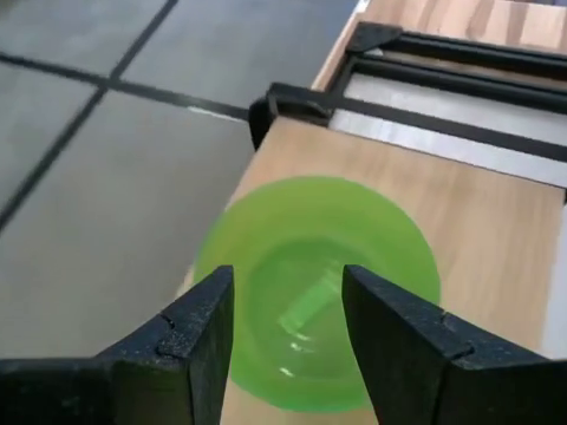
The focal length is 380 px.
> Does the spot at pixel (144, 103) or the spot at pixel (515, 83) sit farther from the camera?
The spot at pixel (144, 103).
> What's the camera's distance to the spot at pixel (173, 125) (centimeters)? No need to be exact.
169 centimeters.
> does the spot at pixel (67, 149) sit closer to the lens than the spot at pixel (332, 321) does
No.
> In this picture, how far from the camera is the spot at pixel (85, 90) (centimeters)? No need to be exact.
188 centimeters.
> how far apart the spot at pixel (144, 103) and the spot at pixel (85, 90)
I need it in centimeters. No need to be exact.
38 centimeters.
> Give an estimate of the distance between the spot at pixel (173, 125) and the spot at pixel (304, 59). I need it in centimeters. No need to be exact.
68 centimeters.
